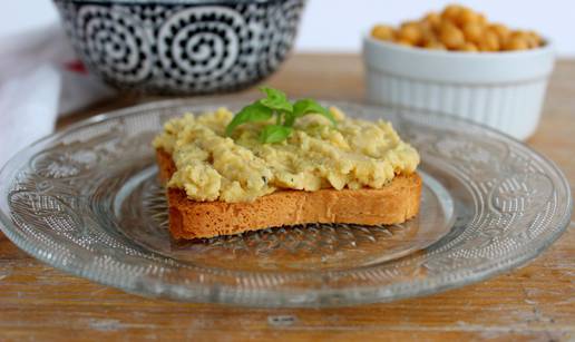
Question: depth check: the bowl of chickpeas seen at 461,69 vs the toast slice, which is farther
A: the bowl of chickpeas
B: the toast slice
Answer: A

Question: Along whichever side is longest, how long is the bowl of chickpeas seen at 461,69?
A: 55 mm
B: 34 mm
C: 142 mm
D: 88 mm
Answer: D

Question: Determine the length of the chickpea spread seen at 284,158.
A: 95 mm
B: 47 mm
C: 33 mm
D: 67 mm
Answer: A

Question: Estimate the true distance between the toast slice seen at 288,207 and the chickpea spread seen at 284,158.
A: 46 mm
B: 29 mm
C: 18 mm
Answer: C

